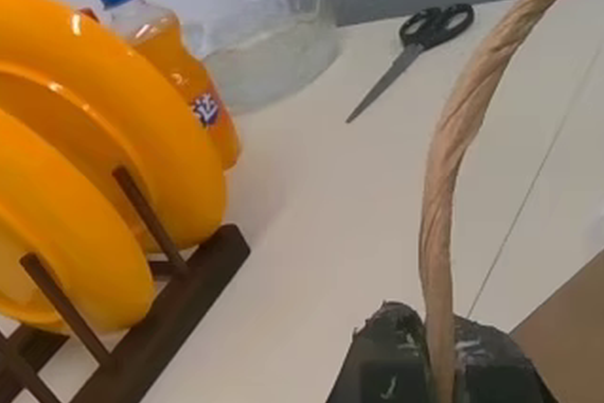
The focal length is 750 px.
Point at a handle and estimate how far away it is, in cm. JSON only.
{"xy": [430, 29], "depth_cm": 67.8}
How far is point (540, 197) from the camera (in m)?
0.413
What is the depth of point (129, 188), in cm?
39.1
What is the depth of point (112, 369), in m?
0.395
